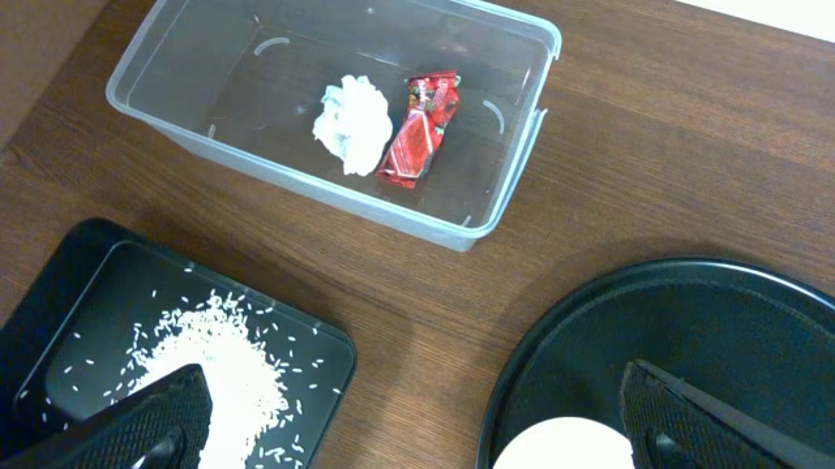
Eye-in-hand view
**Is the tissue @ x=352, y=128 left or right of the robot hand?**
Left

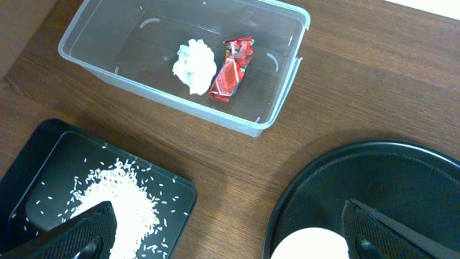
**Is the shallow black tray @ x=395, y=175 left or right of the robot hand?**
Right

